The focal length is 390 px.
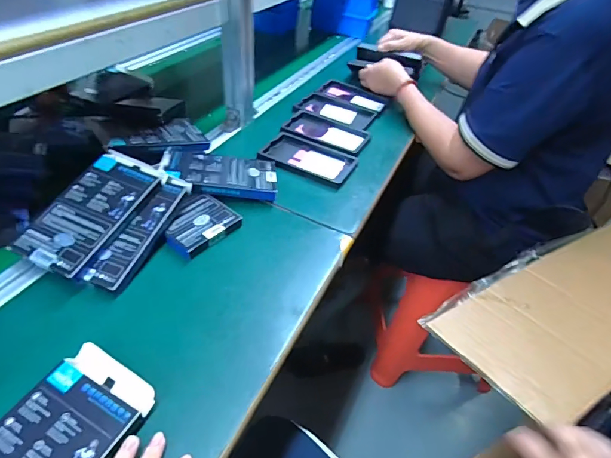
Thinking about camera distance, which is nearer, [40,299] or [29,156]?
[40,299]

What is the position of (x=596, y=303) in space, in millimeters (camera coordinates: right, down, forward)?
(402, 102, 548)

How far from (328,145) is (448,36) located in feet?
3.281

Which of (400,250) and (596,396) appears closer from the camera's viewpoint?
(596,396)

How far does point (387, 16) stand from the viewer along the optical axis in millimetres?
1396

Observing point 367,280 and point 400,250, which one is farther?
point 367,280

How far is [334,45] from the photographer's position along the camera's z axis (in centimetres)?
123.4

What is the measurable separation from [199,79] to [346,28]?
0.558 m

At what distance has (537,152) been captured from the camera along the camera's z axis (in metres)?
0.703

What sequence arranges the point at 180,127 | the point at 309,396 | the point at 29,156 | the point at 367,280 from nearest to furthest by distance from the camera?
1. the point at 29,156
2. the point at 180,127
3. the point at 309,396
4. the point at 367,280

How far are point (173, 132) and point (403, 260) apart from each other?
21.40 inches

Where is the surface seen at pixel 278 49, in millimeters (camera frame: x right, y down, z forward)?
(-92, -591, 1294)

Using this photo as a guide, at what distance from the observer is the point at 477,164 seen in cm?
72.1

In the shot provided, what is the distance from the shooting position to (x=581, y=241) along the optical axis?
0.679 metres

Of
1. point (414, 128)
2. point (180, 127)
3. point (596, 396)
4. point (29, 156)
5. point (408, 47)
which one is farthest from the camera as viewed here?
point (408, 47)

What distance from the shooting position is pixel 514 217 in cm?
77.4

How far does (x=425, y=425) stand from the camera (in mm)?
1106

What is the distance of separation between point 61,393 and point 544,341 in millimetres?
538

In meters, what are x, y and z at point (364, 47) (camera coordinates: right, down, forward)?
(0.143, -0.443, 0.966)

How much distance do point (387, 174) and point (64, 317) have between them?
520mm

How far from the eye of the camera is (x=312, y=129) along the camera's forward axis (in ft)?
2.566

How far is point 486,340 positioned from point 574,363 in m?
0.094

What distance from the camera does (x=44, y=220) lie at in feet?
1.516
